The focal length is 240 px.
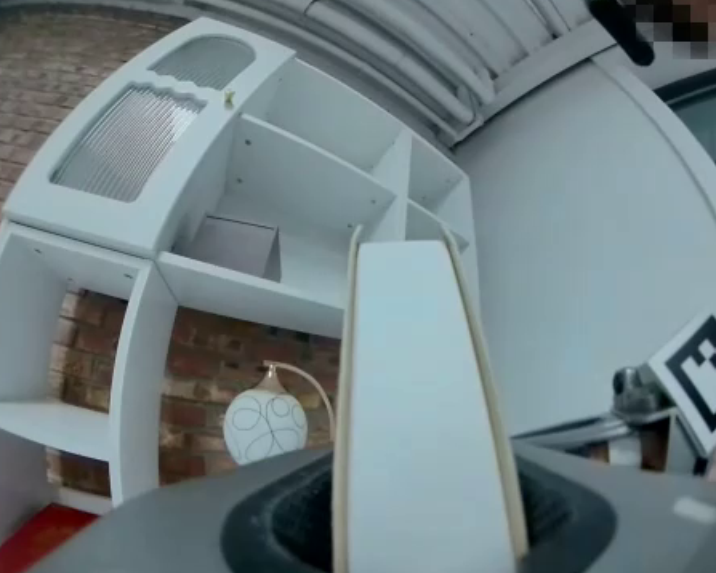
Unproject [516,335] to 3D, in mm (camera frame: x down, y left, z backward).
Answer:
(178, -600, -779)

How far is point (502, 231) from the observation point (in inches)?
38.90

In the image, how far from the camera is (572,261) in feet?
2.146

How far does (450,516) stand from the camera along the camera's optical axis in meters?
0.051

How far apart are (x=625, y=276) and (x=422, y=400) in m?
0.890

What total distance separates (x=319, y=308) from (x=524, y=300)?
0.793 meters

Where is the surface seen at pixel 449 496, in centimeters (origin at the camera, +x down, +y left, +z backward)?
(6.7, -2.6, -5.6)

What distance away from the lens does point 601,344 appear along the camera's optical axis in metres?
0.490

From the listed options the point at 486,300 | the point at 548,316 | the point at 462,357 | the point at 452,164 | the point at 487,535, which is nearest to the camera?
the point at 487,535

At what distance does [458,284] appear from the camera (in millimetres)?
102

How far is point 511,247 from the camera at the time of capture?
91.5 cm

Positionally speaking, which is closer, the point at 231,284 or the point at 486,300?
the point at 231,284

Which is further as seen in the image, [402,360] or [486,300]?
[486,300]

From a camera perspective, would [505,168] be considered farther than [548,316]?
Yes

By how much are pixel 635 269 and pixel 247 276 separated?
1.003 meters

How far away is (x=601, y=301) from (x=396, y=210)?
708 mm

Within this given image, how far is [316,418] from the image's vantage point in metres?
0.609

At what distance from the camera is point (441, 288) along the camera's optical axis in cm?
10.3

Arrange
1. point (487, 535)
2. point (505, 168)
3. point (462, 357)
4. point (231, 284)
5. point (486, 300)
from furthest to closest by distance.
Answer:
point (505, 168) → point (486, 300) → point (231, 284) → point (462, 357) → point (487, 535)

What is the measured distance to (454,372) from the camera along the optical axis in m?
0.081

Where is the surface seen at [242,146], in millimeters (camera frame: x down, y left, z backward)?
(-305, 259, -500)

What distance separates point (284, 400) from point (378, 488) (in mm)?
331

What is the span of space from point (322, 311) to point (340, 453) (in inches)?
14.70
